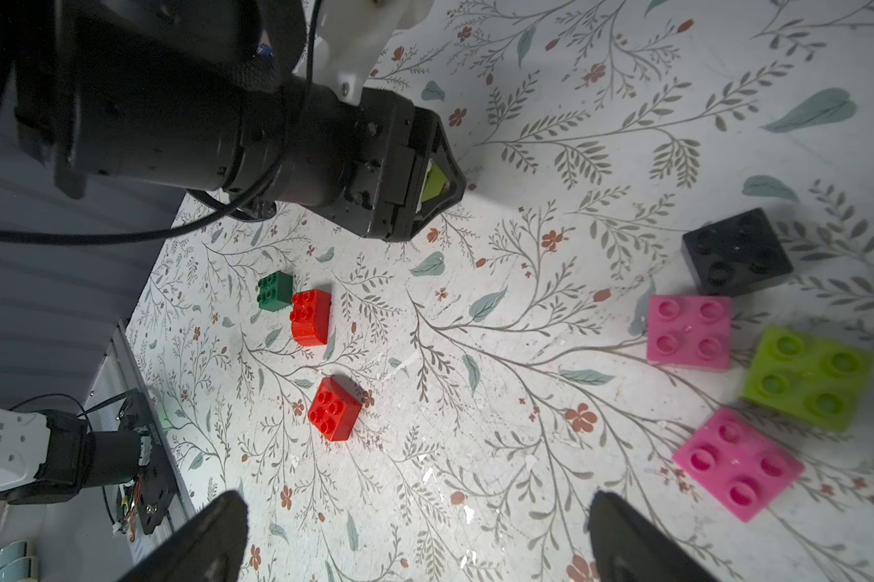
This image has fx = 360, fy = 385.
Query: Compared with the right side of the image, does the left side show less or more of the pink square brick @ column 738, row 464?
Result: less
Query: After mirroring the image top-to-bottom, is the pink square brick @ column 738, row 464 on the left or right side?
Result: right
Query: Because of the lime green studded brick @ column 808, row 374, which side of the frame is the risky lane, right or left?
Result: right
